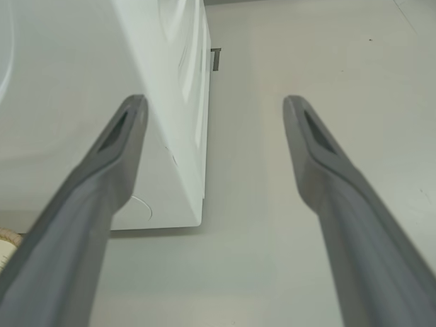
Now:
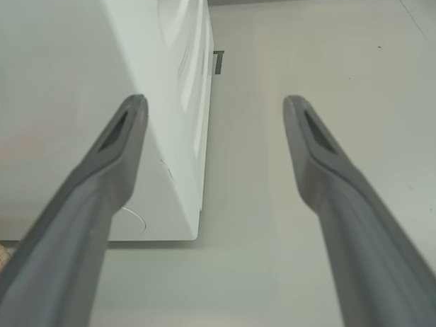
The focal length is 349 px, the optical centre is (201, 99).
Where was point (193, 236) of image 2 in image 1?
[197, 222]
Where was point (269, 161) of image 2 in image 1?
[267, 151]
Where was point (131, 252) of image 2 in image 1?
[138, 241]
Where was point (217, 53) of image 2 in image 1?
[214, 50]
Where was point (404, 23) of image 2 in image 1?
[394, 17]
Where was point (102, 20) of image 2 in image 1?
[112, 18]
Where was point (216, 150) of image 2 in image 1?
[216, 142]
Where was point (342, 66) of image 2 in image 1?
[335, 59]
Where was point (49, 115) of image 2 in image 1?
[62, 108]
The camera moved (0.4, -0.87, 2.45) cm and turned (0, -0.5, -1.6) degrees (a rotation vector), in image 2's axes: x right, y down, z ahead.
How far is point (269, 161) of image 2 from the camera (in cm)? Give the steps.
Match in image 1: (267, 151)
Lens distortion: small
Without the rotation = (267, 151) rotated by (0, 0.5, 1.6) degrees = (269, 153)
Shift in y = 153 - 161 = -8 px, too small to triangulate
Depth by eye ≈ 56.2 cm
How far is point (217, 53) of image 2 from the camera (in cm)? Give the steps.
Match in image 1: (214, 50)
Lens distortion: small
Without the rotation = (214, 50) rotated by (0, 0.5, 1.6) degrees = (218, 50)
Shift in y = 50 - 53 = -3 px, too small to triangulate
Depth by eye ≈ 79.9 cm
